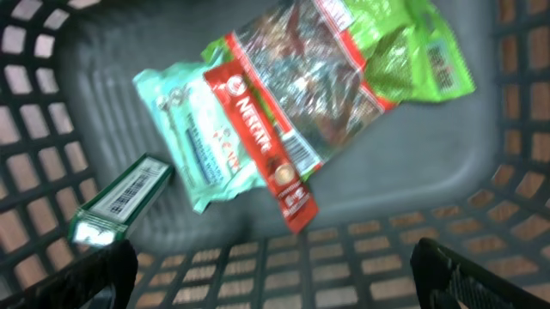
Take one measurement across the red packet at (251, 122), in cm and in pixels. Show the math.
Real span ≈ 15.6 cm
Opposite edges: (220, 66), (308, 223)
Span in the image = √((308 - 220)² + (223 - 66)²) = 180 px
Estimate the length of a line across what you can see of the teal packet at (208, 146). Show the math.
Real span ≈ 12.1 cm
Opposite edges: (175, 64), (230, 199)
Span in the image = √((230 - 175)² + (199 - 64)²) = 146 px
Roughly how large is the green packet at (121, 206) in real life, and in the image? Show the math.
Real span ≈ 9.6 cm
Opposite edges: (78, 242), (170, 166)
Span in the image = √((170 - 78)² + (242 - 166)²) = 119 px
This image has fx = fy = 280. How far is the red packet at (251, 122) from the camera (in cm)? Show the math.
Depth = focal length · real span / span in the image = 280 · 15.6 / 180 = 24.3 cm
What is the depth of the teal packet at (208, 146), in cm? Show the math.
Depth = focal length · real span / span in the image = 280 · 12.1 / 146 = 23.2 cm
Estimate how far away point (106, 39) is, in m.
0.25
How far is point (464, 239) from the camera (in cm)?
20.0
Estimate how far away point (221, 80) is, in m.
0.21
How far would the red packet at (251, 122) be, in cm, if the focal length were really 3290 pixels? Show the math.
Depth = focal length · real span / span in the image = 3290 · 15.6 / 180 = 285.1 cm
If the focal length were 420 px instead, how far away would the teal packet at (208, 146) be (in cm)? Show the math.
Depth = focal length · real span / span in the image = 420 · 12.1 / 146 = 34.8 cm
